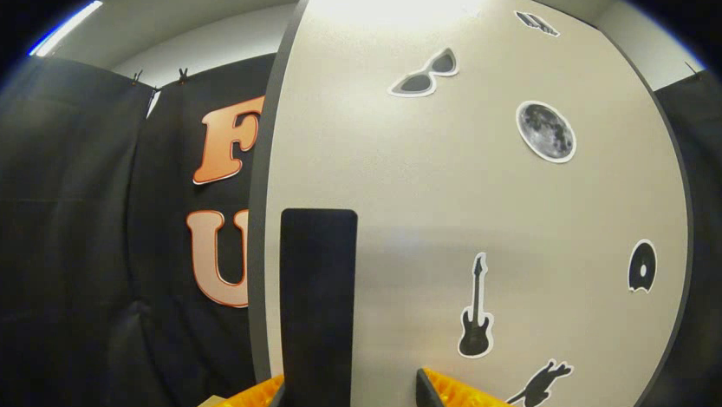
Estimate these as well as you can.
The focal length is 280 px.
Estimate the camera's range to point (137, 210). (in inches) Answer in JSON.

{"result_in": 23.6}

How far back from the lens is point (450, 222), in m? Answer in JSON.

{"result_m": 0.144}

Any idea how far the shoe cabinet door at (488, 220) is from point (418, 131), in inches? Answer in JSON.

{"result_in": 2.7}

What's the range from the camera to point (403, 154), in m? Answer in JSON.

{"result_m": 0.154}

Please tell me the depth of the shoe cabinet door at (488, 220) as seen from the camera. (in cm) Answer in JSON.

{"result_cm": 14.4}

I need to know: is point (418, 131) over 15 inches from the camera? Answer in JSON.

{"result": false}

